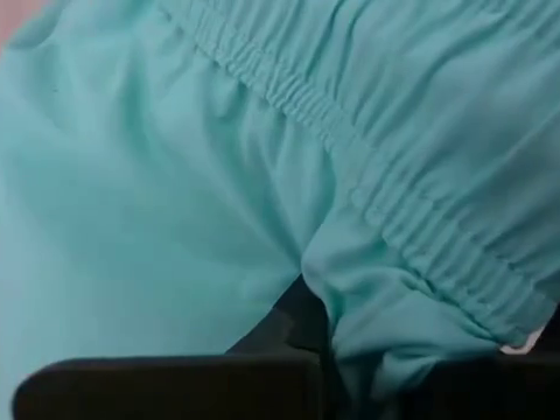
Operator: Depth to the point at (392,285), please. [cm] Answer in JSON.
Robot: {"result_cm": 8}
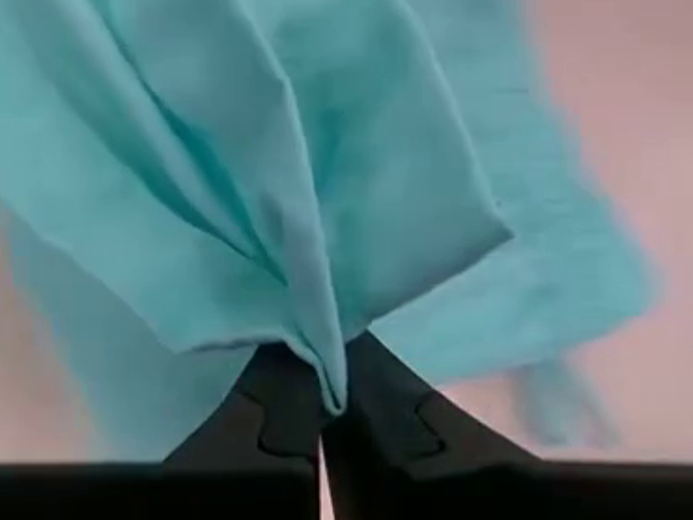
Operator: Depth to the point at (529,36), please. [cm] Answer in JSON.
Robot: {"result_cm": 33}
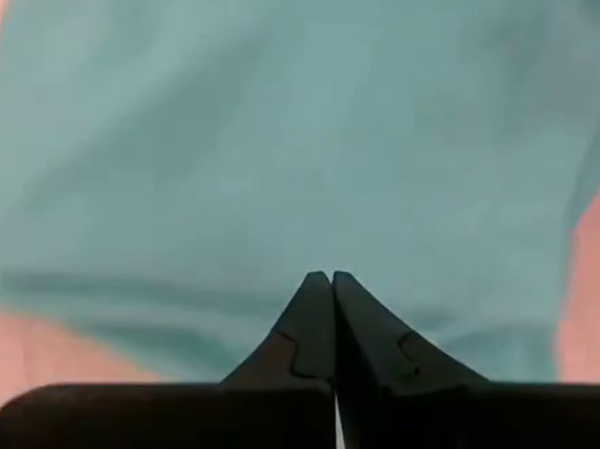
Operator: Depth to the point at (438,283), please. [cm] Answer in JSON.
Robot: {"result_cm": 20}
